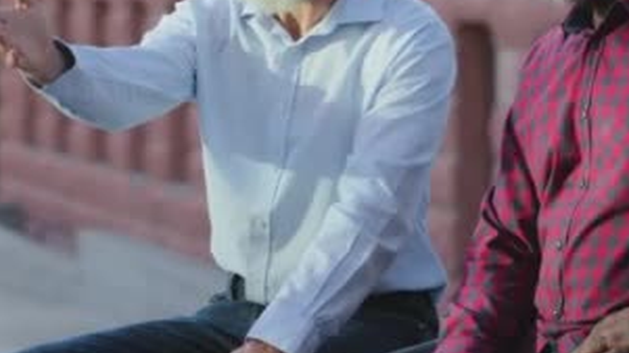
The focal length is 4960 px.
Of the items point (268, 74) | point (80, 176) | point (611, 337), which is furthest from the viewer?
point (80, 176)

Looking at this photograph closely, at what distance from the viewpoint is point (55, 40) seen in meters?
9.96

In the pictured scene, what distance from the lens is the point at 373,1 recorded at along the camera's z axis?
1020 cm

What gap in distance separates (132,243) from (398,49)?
1081 inches

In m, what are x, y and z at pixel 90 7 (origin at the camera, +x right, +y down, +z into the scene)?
(-2.16, -1.64, 47.92)

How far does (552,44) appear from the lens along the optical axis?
913cm

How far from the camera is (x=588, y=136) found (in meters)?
8.88

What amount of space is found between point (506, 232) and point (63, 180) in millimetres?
39551

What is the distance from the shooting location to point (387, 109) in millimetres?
9982

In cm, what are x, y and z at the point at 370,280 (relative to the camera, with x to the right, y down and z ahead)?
(11, 21, 983)

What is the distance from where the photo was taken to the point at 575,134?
29.4 feet

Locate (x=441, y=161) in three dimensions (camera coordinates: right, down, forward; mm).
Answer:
(805, -92, 31362)

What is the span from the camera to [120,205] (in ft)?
148

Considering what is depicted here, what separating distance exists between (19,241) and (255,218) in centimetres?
3386

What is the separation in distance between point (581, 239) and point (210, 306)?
1.57m

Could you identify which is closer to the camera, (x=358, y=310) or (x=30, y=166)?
(x=358, y=310)

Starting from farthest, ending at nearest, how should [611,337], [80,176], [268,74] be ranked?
1. [80,176]
2. [268,74]
3. [611,337]

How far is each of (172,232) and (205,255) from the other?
243cm

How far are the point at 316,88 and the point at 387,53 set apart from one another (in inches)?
7.2

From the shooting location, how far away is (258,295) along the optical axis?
10135 mm

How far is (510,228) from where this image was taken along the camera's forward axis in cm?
917

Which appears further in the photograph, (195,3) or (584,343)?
(195,3)

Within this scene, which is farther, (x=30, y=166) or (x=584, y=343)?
(x=30, y=166)
